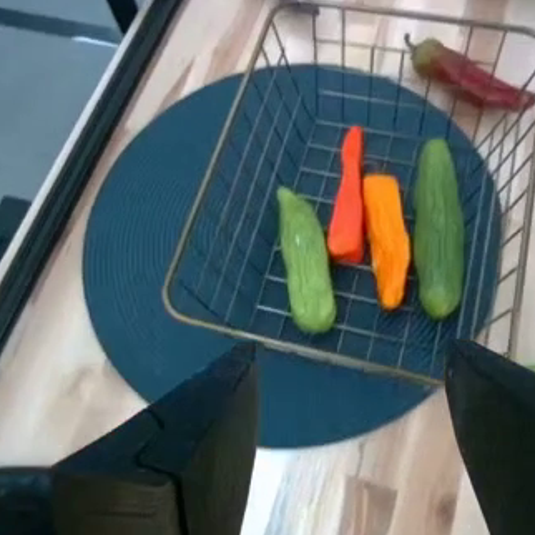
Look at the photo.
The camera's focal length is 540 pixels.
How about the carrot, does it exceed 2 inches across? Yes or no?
No
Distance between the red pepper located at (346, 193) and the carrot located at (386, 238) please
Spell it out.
Two inches
